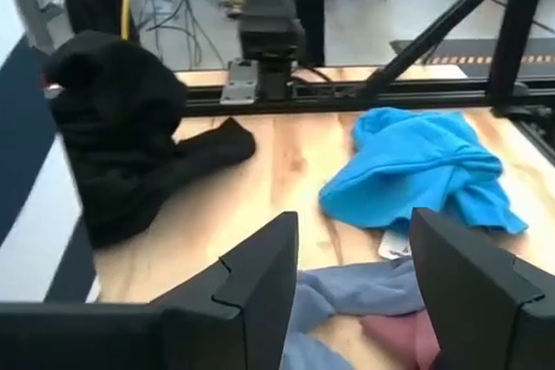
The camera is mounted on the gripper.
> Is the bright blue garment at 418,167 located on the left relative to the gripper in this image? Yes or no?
no
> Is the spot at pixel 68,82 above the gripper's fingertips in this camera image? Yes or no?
Yes.
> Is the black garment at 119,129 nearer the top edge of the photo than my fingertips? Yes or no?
Yes.
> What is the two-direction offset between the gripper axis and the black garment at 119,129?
The sideways and vertical offset from the gripper's axis to the black garment at 119,129 is 228 millimeters to the left and 55 millimeters down.
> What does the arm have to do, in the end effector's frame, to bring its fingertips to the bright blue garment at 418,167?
Move 83 millimeters to the right, 86 millimeters down and 268 millimeters forward.
